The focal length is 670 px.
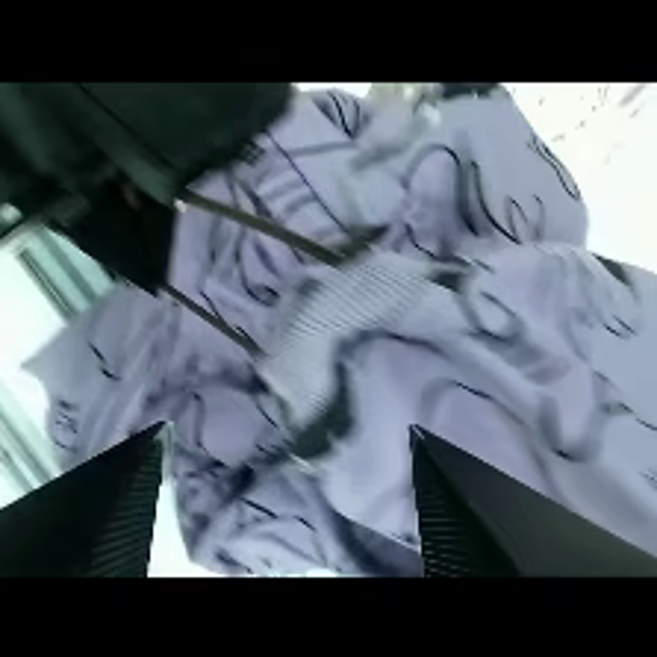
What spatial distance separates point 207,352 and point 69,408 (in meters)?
0.122

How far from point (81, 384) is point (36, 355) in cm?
6.5

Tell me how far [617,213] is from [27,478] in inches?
17.01

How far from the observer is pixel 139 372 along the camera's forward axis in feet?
1.328

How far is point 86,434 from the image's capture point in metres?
0.432

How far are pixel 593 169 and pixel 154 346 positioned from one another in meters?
0.288

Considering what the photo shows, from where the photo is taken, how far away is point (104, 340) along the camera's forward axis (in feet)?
1.392

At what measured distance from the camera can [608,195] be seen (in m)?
0.429

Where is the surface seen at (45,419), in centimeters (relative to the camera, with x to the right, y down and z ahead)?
(-20.1, 6.5, 46.6)

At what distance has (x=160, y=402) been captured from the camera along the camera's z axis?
40.3cm

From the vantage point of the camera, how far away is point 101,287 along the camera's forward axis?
46.9cm

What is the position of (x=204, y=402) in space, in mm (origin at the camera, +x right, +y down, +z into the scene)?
(-74, 44, 396)

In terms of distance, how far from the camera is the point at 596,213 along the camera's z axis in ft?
1.407

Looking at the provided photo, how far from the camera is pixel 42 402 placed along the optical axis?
47.4 centimetres

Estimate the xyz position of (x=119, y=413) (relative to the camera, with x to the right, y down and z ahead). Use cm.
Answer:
(-12.9, 5.3, 40.9)

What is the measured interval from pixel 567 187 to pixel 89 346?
1.019 feet

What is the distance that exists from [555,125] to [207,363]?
0.260 metres

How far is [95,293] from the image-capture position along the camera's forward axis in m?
0.470
